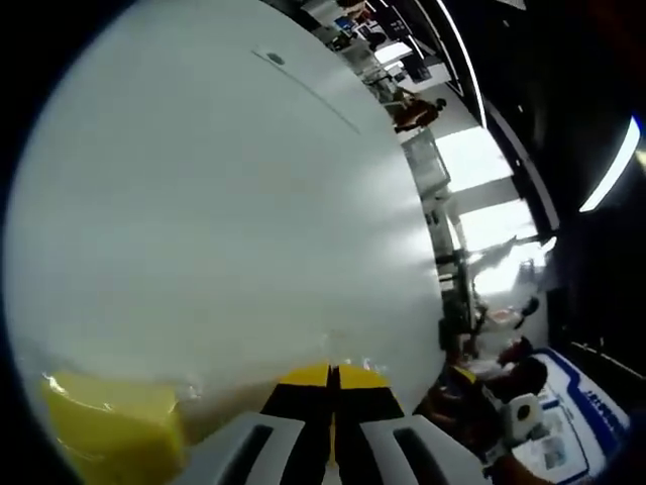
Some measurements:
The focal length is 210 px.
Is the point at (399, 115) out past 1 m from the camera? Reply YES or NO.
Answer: YES.
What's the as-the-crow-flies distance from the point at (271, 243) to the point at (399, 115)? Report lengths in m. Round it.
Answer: 2.98 m.
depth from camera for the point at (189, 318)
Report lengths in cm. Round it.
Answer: 10 cm.
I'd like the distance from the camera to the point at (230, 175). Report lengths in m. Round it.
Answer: 0.14 m.
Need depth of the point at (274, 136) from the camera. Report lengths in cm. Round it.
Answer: 19 cm.
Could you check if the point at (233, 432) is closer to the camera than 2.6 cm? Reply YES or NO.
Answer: NO.
